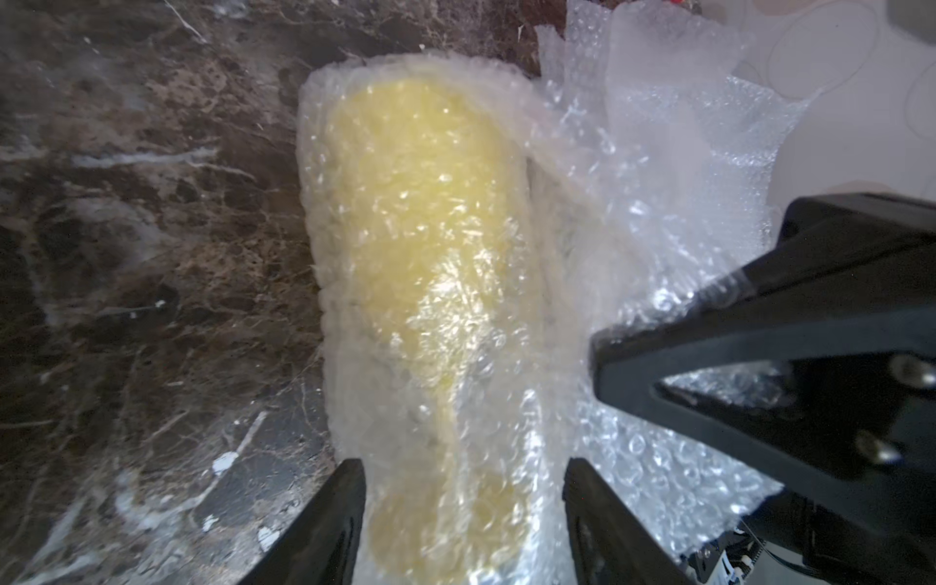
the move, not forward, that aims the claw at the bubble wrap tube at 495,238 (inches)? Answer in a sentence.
Shift it 0.5 inches to the right and 1.9 inches up.
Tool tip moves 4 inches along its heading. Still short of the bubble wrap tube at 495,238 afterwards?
No.
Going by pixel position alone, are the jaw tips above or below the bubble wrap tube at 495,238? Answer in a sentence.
The jaw tips appear below the bubble wrap tube at 495,238 in the camera image.
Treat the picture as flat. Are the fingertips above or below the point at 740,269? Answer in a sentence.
In the picture, the fingertips are below the point at 740,269.
